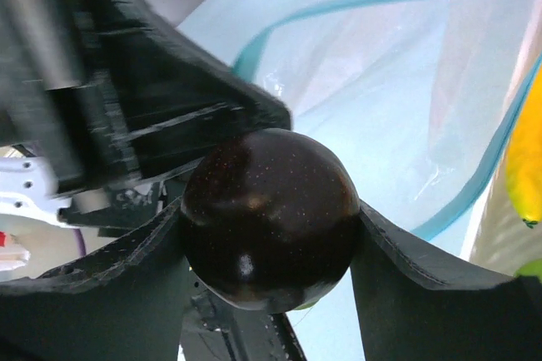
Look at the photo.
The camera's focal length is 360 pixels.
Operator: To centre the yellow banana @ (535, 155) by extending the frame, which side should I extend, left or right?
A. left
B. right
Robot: B
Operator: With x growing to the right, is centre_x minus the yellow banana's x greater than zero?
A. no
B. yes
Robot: A
